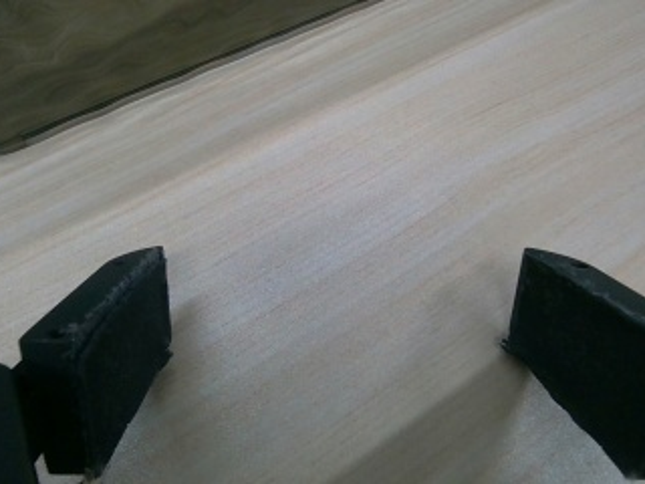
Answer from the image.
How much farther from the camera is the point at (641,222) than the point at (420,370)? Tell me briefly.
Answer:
Looks like 0.022 m.
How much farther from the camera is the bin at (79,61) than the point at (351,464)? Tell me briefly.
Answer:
Looks like 0.023 m.
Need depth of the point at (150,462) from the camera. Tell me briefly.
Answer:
0.099 m.
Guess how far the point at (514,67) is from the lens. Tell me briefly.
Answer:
Estimated at 0.159 m.
